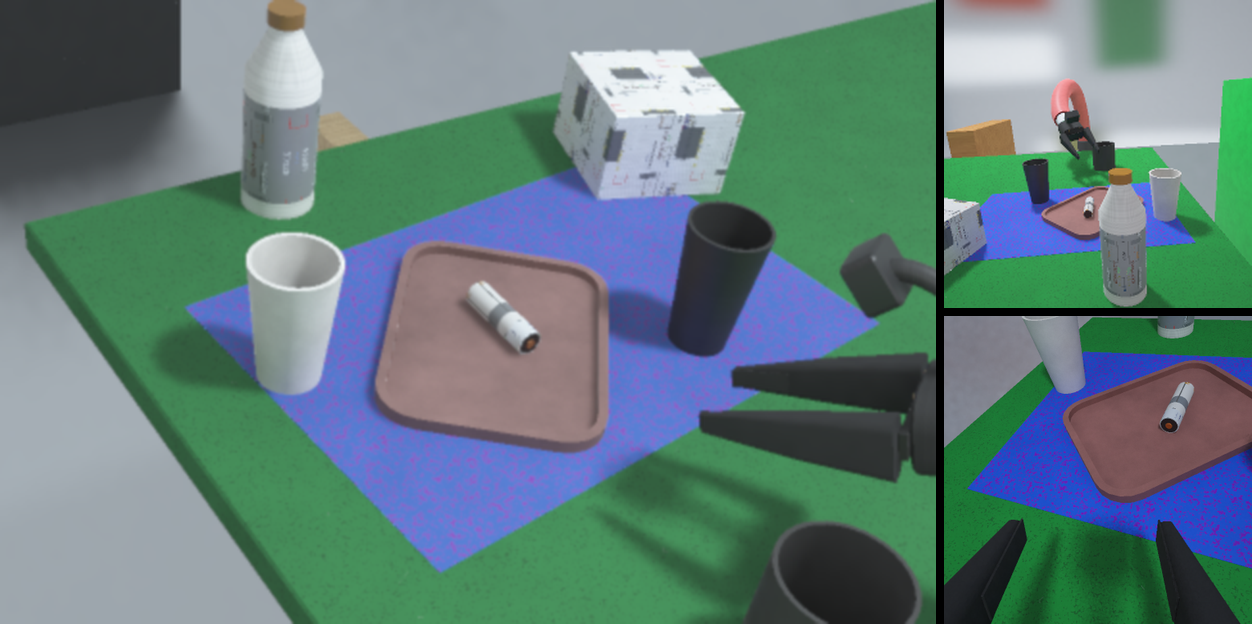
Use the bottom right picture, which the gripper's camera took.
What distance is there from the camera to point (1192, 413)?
28.4 centimetres

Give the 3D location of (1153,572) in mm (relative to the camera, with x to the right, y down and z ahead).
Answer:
(42, 78, 183)

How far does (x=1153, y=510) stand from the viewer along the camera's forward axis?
0.709 ft

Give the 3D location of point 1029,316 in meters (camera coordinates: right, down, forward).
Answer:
(-0.085, -0.193, 0.316)

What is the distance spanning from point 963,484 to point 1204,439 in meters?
0.265

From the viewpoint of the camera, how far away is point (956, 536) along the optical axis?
0.782 feet

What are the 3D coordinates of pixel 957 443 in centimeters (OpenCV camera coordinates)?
(-18.2, -3.5, 33.2)

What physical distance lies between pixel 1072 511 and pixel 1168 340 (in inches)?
13.94

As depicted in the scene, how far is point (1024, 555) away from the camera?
0.213 m

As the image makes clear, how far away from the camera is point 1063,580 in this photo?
19.3 cm

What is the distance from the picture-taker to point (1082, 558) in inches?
7.92

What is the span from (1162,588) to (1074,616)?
0.066 meters

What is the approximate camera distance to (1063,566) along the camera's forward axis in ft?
0.656

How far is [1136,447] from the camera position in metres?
0.265

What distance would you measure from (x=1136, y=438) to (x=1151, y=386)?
0.334 feet

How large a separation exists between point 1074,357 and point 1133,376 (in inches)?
3.63

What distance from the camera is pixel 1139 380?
1.092 feet
